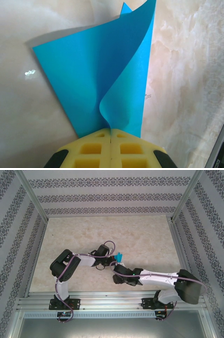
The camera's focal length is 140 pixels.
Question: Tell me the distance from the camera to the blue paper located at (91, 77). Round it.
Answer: Somewhere near 0.08 meters.

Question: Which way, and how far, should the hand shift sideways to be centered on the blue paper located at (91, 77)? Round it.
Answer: It's 0.01 meters left.

